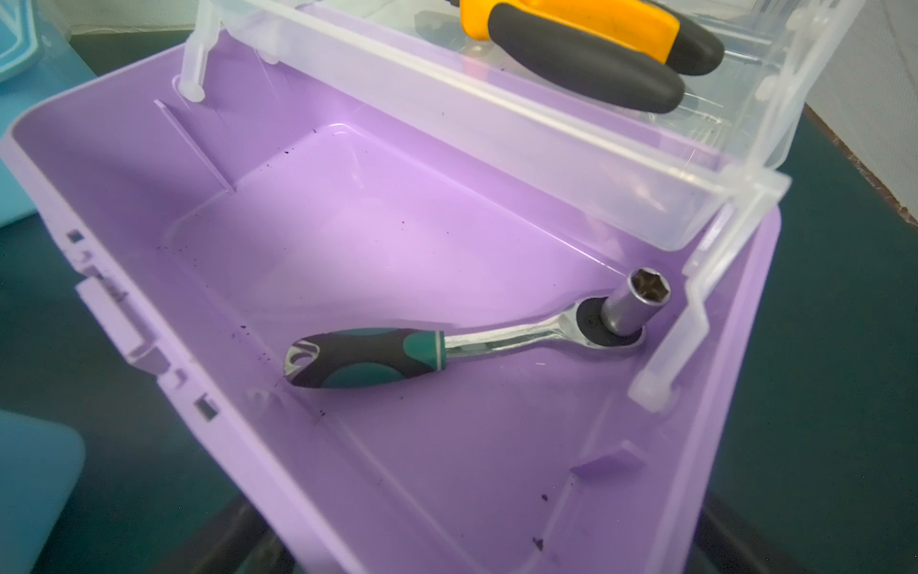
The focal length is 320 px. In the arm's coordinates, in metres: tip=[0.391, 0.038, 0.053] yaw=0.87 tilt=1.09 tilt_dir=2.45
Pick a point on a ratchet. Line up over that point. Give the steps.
Ratchet: at (447, 342)
Going straight down, the gripper lands at: (464, 484)
Gap right in the image ≈ -0.007 m
Gap up in the image ≈ 0.054 m
Image right, in the arm's axes = (cos(yaw), sin(yaw)) = (cos(0.87), sin(0.87)) = (0.645, 0.764)
Image up, in the arm's axes = (-sin(yaw), cos(yaw)) = (-0.764, 0.645)
Move = gap right * image right + gap up * image up = -0.007 * (0.645, 0.764) + 0.054 * (-0.764, 0.645) = (-0.046, 0.029) m
New position = tip + move = (0.391, 0.038) + (-0.046, 0.029) = (0.345, 0.067) m
Length of the move = sqrt((-0.046)^2 + 0.029^2) = 0.054 m
Lined up to begin with (within 0.02 m)? 0.054 >= 0.02, so no
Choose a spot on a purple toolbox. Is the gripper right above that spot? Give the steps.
Purple toolbox: at (397, 238)
Going straight down, the gripper lands at: (464, 484)
Gap right in the image ≈ -0.040 m
Gap up in the image ≈ 0.119 m
Image right, in the arm's axes = (cos(yaw), sin(yaw)) = (cos(0.87), sin(0.87)) = (0.645, 0.764)
Image up, in the arm's axes = (-sin(yaw), cos(yaw)) = (-0.764, 0.645)
Move = gap right * image right + gap up * image up = -0.040 * (0.645, 0.764) + 0.119 * (-0.764, 0.645) = (-0.117, 0.046) m
New position = tip + move = (0.391, 0.038) + (-0.117, 0.046) = (0.274, 0.084) m
Length of the move = sqrt((-0.117)^2 + 0.046^2) = 0.126 m
Lined up (within 0.02 m)? 0.126 >= 0.02, so no
